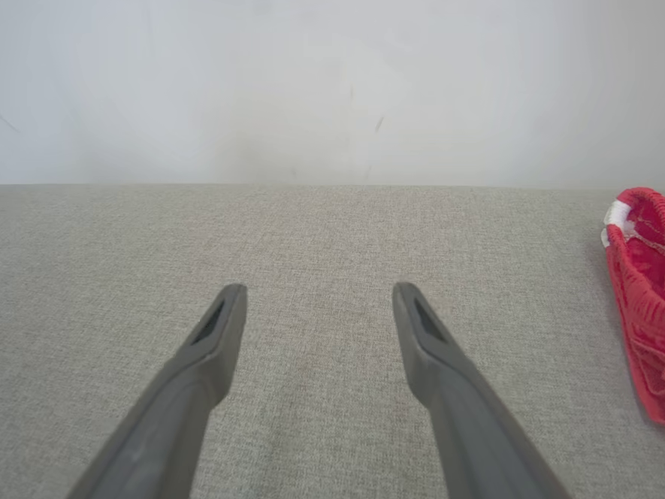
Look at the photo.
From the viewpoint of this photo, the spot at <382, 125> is 0.425m away.
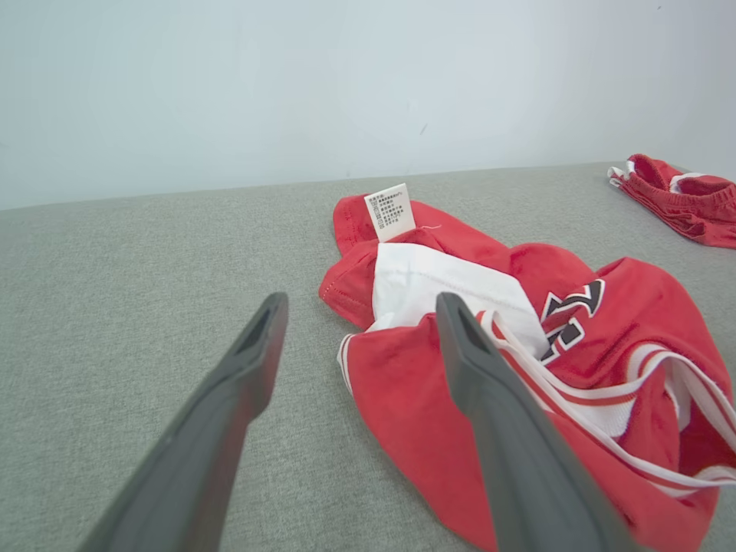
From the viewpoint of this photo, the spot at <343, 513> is 0.169m away.
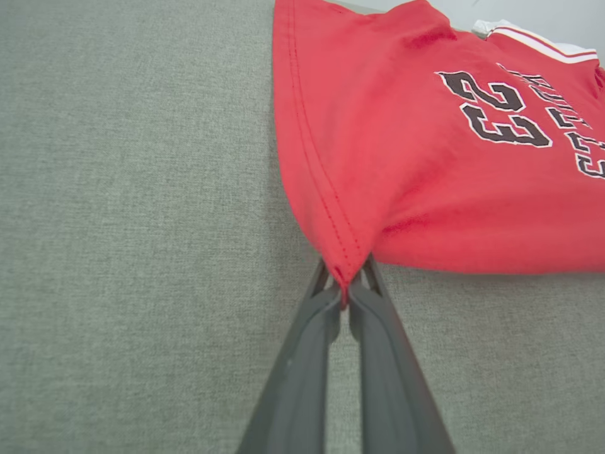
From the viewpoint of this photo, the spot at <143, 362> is 0.124m away.
